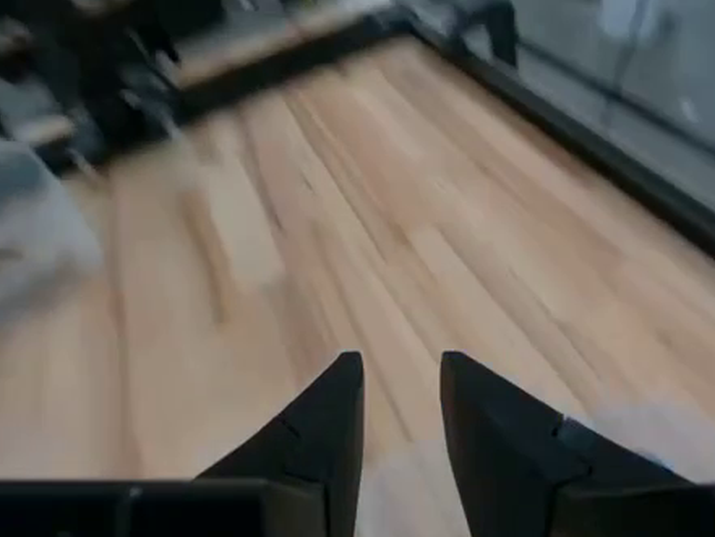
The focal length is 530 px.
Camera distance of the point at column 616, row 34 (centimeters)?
Its depth is about 214 centimeters.
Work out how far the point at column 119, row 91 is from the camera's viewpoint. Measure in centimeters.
That's 59 centimeters.
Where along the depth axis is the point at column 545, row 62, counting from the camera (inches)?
86 inches from the camera.
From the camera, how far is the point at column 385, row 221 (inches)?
Estimated at 17 inches.
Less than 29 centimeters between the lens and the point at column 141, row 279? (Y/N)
N
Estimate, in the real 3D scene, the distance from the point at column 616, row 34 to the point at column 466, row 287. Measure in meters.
Somewhere around 2.25 meters.
